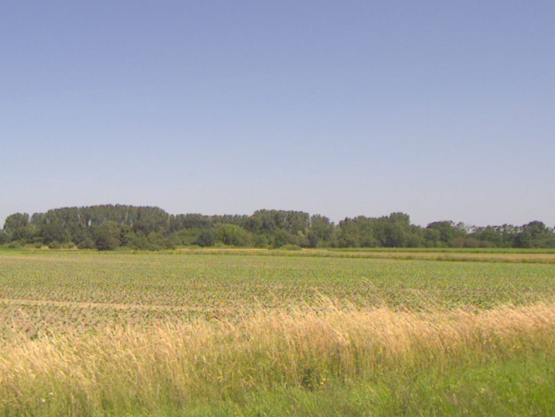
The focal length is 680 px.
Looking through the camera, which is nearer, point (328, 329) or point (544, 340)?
point (328, 329)

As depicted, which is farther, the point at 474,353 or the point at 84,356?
the point at 474,353

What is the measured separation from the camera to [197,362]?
7333 mm

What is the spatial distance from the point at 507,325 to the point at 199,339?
4748 mm

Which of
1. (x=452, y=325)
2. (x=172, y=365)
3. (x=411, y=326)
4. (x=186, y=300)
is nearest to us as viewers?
(x=172, y=365)

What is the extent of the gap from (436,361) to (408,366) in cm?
54

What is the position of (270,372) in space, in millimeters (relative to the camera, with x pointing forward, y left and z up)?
(7273, 93, -1656)

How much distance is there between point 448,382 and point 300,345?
1537 millimetres

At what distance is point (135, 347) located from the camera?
7289mm

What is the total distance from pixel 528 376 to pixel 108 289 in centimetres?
3142

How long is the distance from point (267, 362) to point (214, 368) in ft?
2.16

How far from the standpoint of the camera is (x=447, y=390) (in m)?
7.15

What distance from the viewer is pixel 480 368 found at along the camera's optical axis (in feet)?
26.2

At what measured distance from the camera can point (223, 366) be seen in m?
6.94

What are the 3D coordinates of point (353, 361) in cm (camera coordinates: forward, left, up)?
(807, -81, -167)

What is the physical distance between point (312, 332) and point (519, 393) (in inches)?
88.8

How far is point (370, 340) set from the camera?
844 cm

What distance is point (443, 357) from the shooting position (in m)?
8.94

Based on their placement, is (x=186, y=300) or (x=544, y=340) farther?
(x=186, y=300)

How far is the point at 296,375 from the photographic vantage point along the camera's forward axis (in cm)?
732

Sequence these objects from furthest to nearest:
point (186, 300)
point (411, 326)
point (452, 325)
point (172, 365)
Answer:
point (186, 300)
point (452, 325)
point (411, 326)
point (172, 365)

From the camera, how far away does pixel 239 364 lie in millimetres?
7080

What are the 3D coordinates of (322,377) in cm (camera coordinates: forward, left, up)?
(745, -45, -172)
